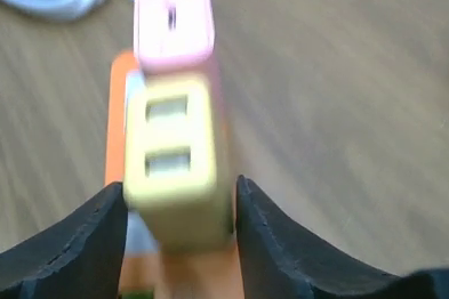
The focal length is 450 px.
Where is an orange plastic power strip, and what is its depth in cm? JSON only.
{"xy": [187, 298], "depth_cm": 14.4}
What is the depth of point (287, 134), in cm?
20.9
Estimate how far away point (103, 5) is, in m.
0.277
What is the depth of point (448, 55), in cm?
22.2
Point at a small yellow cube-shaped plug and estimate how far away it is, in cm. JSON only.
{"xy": [177, 180], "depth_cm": 11.6}
